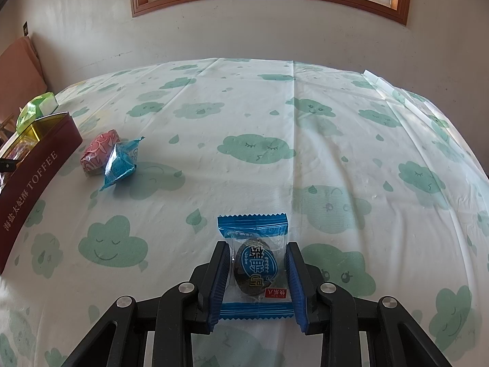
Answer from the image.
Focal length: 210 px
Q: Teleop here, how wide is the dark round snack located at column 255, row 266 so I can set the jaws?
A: 23 mm
